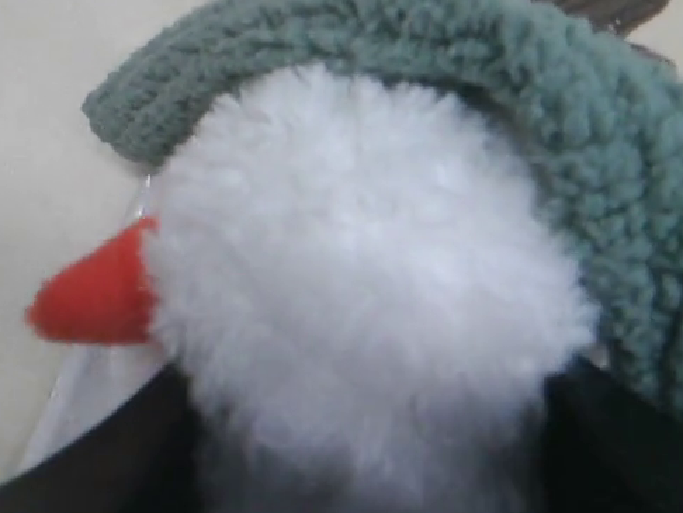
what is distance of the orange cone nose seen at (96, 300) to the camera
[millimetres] 102 mm
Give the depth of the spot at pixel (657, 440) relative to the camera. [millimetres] 78 mm
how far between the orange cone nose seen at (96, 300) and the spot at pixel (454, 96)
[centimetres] 6.0 cm
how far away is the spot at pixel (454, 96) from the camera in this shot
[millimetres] 100 mm
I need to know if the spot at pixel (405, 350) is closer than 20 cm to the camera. Yes
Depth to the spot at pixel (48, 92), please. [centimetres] 26.3 cm
